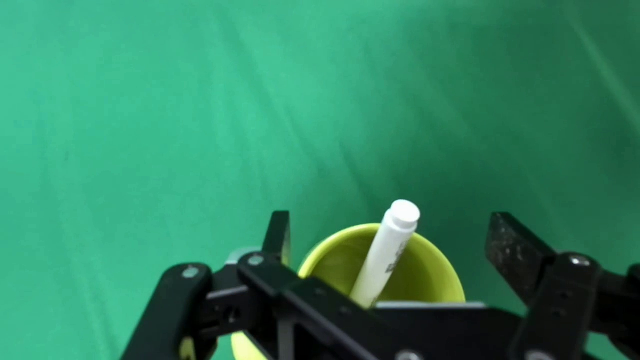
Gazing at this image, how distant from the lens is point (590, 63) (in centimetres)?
30.4

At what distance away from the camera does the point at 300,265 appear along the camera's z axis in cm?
26.6

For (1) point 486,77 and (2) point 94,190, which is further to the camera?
(1) point 486,77

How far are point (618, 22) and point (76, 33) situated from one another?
443 millimetres

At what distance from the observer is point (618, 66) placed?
305 mm

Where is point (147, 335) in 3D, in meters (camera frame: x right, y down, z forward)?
(-0.040, 0.035, 0.084)

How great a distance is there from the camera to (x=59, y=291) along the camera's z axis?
255 millimetres

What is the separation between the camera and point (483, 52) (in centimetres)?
30.0

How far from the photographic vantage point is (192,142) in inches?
10.86

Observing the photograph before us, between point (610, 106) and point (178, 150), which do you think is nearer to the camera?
point (178, 150)

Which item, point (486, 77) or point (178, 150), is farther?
point (486, 77)

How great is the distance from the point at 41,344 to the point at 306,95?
10.03 inches

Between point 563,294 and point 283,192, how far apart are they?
0.20 m

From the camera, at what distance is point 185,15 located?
11.46 inches

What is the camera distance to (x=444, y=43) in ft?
0.98

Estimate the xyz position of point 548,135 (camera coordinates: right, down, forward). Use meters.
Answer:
(0.179, -0.036, 0.292)

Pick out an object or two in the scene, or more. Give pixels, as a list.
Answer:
- marker (384, 258)

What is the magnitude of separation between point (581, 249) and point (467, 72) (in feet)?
0.53
